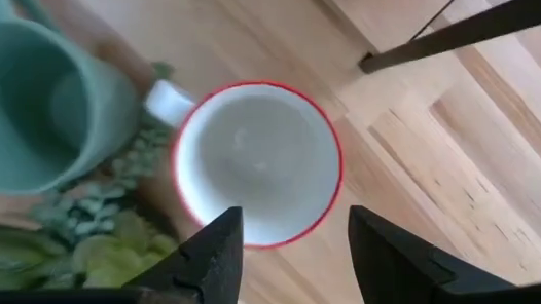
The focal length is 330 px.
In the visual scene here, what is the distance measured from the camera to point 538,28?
267mm

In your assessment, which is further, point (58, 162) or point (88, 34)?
point (88, 34)

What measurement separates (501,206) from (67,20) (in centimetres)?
38.1

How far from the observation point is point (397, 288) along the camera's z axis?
7.3 centimetres

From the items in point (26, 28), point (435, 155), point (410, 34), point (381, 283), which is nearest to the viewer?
point (381, 283)

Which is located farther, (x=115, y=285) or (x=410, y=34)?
(x=410, y=34)

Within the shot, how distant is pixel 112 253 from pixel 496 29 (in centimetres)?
21.6

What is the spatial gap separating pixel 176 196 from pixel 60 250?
0.095 meters

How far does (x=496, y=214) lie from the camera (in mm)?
282

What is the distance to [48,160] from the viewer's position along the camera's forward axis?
8.58 inches

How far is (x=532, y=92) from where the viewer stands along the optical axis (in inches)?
10.71

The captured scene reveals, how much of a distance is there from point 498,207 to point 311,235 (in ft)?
0.529

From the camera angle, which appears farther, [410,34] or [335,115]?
[335,115]

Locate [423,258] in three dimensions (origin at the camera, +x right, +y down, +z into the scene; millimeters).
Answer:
(32, 23, 70)

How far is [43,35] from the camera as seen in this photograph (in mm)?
165

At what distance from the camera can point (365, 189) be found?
0.276 metres

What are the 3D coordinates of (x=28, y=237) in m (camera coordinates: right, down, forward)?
(-0.140, 0.050, 0.188)

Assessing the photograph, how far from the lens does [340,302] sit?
28.6 cm

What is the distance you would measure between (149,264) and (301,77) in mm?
173

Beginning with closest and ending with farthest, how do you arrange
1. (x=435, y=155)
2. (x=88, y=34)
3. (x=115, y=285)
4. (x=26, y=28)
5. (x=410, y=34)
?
1. (x=26, y=28)
2. (x=115, y=285)
3. (x=410, y=34)
4. (x=88, y=34)
5. (x=435, y=155)

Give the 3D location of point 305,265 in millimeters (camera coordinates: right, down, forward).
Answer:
(30, 97, 281)

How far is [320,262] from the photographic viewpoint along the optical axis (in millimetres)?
281

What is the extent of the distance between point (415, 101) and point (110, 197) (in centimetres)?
23.7
